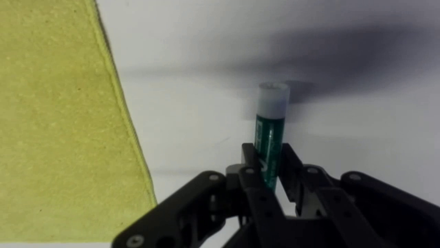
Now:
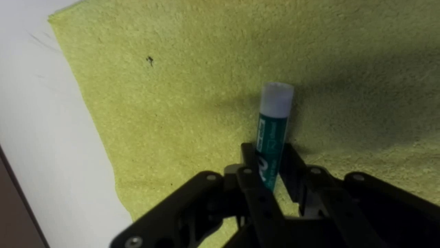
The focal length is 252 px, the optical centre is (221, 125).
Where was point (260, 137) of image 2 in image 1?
moved
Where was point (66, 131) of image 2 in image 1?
out of view
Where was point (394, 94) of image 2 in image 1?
out of view
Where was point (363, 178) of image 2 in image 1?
on the gripper
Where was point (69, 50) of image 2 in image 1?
out of view
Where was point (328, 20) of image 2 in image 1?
out of view
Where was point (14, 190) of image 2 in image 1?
out of view
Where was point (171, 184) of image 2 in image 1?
out of view
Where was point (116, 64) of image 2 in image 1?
out of view
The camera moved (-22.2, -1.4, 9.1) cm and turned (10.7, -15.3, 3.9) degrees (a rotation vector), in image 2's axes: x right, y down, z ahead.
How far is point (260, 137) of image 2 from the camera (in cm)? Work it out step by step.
In image 1: it moved, so can't triangulate
Estimated depth ≈ 16.0 cm
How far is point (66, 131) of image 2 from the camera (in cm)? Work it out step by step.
In image 1: out of view, so can't triangulate
Estimated depth ≈ 24.4 cm
